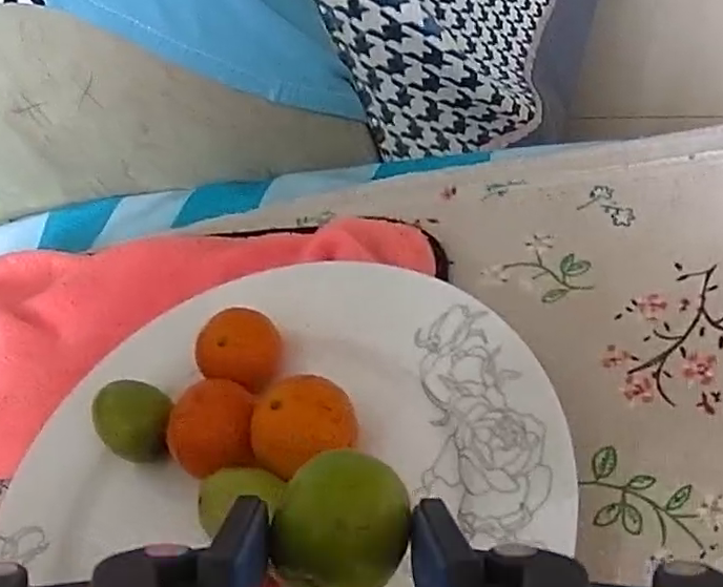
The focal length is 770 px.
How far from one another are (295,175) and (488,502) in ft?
0.72

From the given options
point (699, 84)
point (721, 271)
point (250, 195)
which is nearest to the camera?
point (721, 271)

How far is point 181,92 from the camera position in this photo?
0.37 metres

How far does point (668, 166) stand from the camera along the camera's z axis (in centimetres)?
28.1

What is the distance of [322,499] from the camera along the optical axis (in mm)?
135

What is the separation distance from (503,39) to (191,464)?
1.491 feet

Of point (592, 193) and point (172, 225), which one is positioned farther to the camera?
point (172, 225)

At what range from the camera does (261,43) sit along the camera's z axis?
1.117 feet

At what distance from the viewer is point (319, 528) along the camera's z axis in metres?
0.13

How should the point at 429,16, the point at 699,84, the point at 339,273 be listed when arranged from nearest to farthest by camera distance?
the point at 339,273 → the point at 429,16 → the point at 699,84

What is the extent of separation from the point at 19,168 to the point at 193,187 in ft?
0.43

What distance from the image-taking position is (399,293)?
266 millimetres

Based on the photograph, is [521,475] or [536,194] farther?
[536,194]

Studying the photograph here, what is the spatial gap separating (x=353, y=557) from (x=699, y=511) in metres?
0.11

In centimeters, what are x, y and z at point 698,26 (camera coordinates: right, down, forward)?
(42.4, -33.9, 88.2)

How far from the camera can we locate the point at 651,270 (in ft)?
0.83

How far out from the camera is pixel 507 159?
0.32 meters

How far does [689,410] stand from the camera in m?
0.21

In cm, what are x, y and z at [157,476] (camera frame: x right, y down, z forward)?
(-7.2, 6.4, 26.3)

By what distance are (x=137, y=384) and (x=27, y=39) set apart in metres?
0.22

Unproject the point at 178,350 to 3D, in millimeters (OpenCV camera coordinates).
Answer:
(-69, 21, 290)

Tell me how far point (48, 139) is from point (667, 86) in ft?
2.23

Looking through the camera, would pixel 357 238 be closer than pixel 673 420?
No
